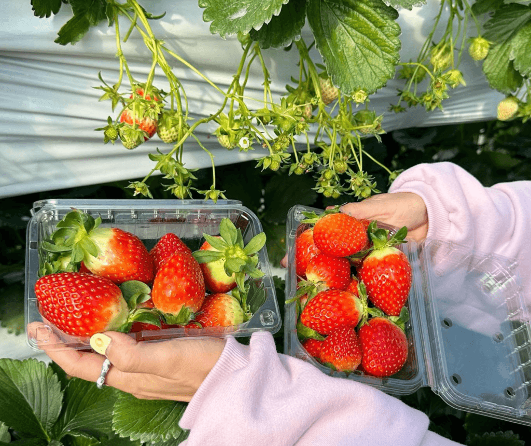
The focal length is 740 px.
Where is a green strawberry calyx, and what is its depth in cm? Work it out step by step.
Position in the image: (234, 252)
Edge pixels: (203, 234), (264, 273)
Apparent span = √((264 - 203)² + (273 - 234)²) = 72 px
Real span ≈ 5.1 cm
Distance from the camera = focal length × real span / apparent span = 740 × 5.1 / 72 = 52.4 cm
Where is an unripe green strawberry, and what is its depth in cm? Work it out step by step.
Position in the image: (170, 127)
Edge pixels: (168, 143), (171, 112)
Apparent span = √((171 - 168)² + (143 - 112)²) = 31 px
Real span ≈ 2.2 cm
Distance from the camera = focal length × real span / apparent span = 740 × 2.2 / 31 = 52.5 cm
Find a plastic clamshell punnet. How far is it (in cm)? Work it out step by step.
Position in the image: (150, 233)
Edge pixels: (27, 246), (267, 261)
Apparent span = √((267 - 27)² + (261 - 246)²) = 240 px
Real span ≈ 18.5 cm
Distance from the camera = focal length × real span / apparent span = 740 × 18.5 / 240 = 57.0 cm
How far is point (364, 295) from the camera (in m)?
0.56
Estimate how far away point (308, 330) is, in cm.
54.2
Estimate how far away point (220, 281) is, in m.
0.53
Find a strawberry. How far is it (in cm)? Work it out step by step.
Position in the image: (101, 249)
Edge pixels: (56, 230), (153, 271)
Apparent span = √((153 - 56)² + (271 - 230)²) = 105 px
Real span ≈ 7.3 cm
Distance from the camera = focal length × real span / apparent span = 740 × 7.3 / 105 = 51.4 cm
